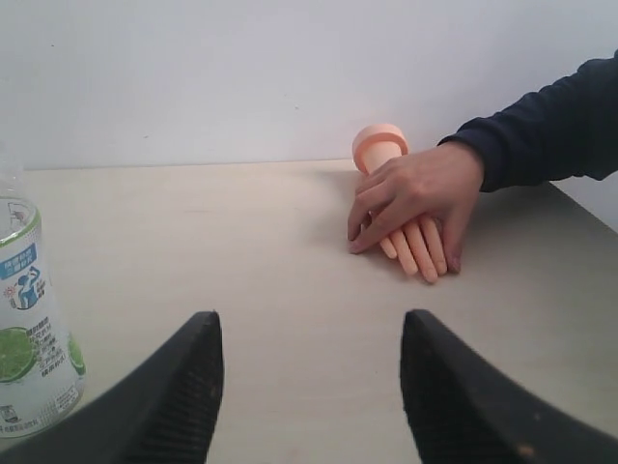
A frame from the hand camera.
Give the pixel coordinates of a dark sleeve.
540,126
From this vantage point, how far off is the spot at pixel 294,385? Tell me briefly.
Somewhere near 0.354 metres.
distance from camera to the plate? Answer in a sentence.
I can't see the plate here.
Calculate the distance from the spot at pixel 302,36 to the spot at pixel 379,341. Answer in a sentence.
That's roughly 0.416 metres.
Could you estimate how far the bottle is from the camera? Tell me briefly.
Roughly 0.285 metres from the viewpoint.
